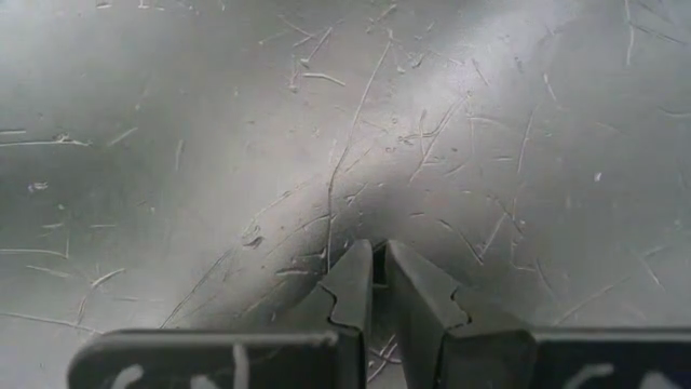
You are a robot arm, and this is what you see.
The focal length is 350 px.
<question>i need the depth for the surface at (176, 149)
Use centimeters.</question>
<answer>12.1 cm</answer>
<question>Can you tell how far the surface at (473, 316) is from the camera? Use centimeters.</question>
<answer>6.2 cm</answer>
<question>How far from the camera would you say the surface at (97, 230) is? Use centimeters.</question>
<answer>11.9 cm</answer>
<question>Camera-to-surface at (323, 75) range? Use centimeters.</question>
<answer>12.3 cm</answer>
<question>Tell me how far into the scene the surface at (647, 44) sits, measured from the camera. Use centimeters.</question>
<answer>12.4 cm</answer>
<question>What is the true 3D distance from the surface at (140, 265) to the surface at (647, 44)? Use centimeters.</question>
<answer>19.5 cm</answer>
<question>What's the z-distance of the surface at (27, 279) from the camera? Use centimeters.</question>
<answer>11.8 cm</answer>
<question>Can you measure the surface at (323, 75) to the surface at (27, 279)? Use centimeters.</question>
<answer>12.3 cm</answer>
